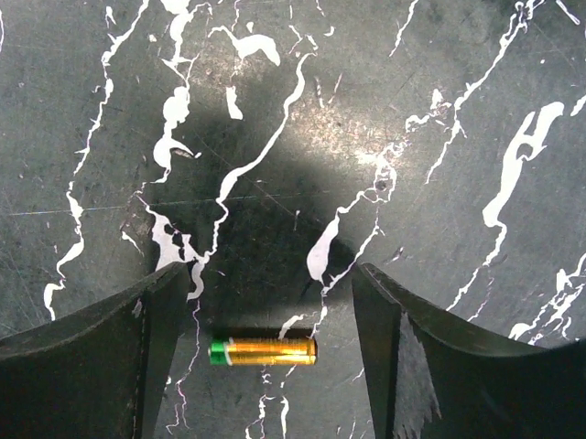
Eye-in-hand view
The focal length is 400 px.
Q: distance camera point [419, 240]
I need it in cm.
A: 15.9cm.
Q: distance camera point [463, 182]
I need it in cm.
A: 15.4cm.
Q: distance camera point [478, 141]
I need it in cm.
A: 15.1cm.
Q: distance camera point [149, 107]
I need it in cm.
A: 13.6cm.
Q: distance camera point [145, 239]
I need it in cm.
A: 14.7cm.
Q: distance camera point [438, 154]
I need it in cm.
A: 15.0cm.
